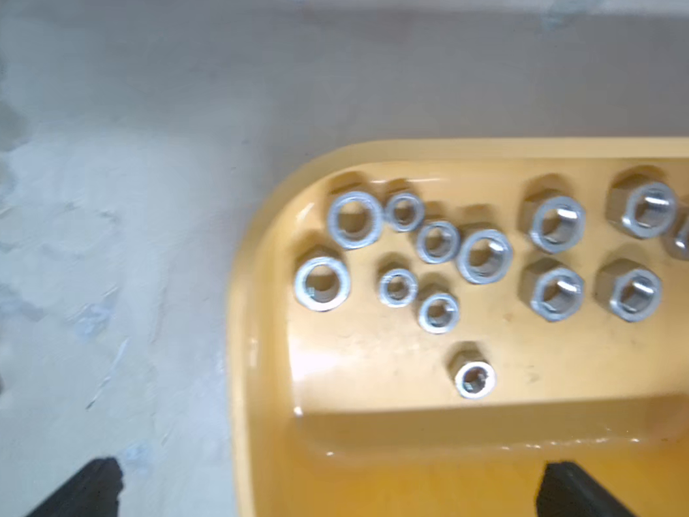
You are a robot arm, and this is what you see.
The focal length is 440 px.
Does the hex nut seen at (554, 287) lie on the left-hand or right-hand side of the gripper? Right.
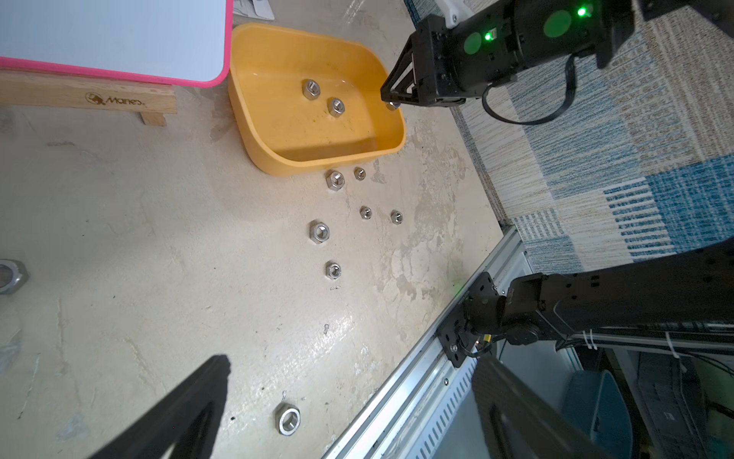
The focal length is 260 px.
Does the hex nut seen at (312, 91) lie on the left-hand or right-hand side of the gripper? Left.
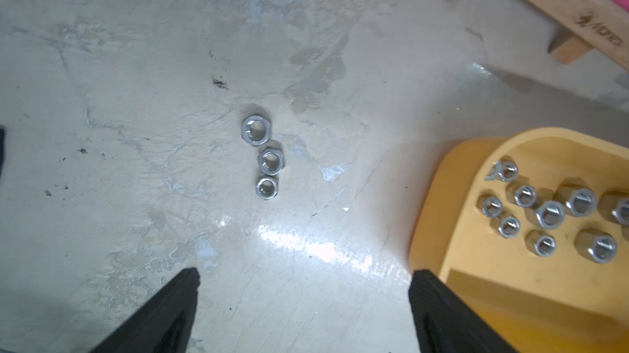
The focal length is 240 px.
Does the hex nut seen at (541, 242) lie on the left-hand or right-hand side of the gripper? Right.
